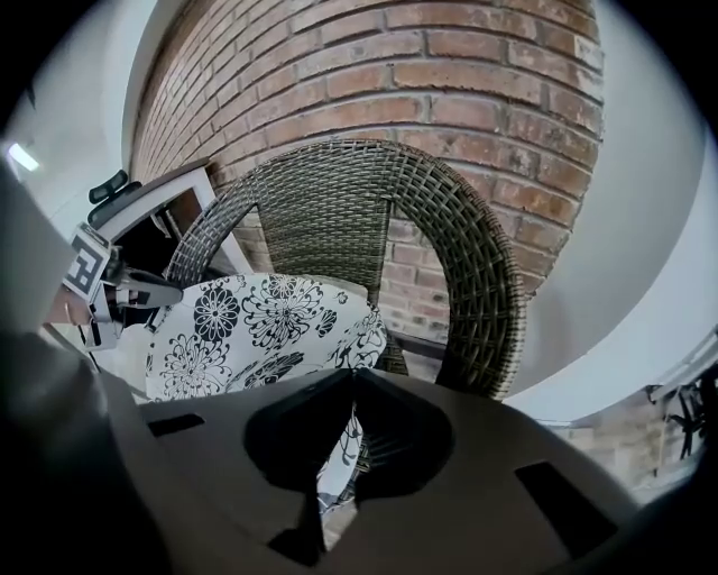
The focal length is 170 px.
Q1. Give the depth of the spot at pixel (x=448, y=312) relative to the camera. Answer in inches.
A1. The camera is 17.8 in from the spot at pixel (x=448, y=312).

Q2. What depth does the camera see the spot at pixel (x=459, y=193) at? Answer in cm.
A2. Looks like 14.8 cm.

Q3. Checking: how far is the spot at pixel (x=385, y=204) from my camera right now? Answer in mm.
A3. Close to 244 mm.

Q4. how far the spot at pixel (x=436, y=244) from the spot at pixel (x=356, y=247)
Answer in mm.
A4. Around 155 mm, point to point.

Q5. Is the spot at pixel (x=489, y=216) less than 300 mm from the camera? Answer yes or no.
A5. yes

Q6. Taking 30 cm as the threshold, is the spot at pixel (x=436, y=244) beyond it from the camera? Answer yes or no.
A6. no

